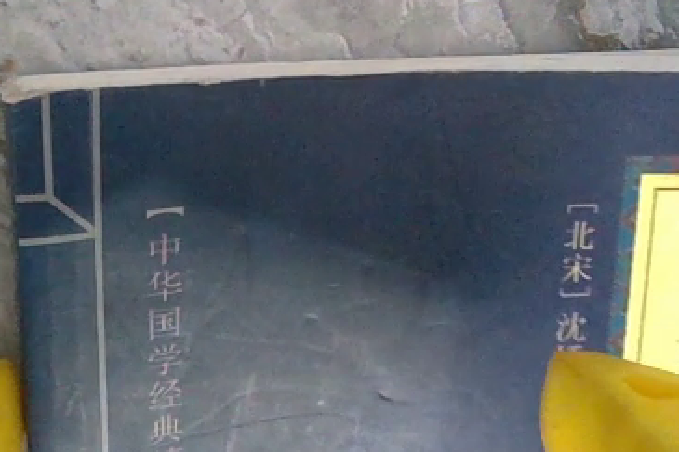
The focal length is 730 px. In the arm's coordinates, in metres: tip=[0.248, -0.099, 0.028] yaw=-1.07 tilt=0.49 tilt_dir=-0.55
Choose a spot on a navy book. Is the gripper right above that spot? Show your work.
Navy book: pixel (371, 289)
Spot straight below the gripper: (268, 390)
Gap right in the picture ≈ 0.013 m
Gap up in the picture ≈ 0.012 m
Picture right, in the arm's axes = (cos(yaw), sin(yaw)) = (cos(-1.07), sin(-1.07)) = (0.480, -0.877)
Picture up, in the arm's axes = (-sin(yaw), cos(yaw)) = (0.877, 0.480)
Move = gap right · picture right + gap up · picture up = 0.013 · (0.480, -0.877) + 0.012 · (0.877, 0.480) = (0.017, -0.006) m
Goal = tip + move = (0.248, -0.099) + (0.017, -0.006) = (0.265, -0.105) m
Length of the move = √(0.017² + (-0.006)²) = 0.018 m
Lined up (within 0.02 m)? 0.018 < 0.02, so yes
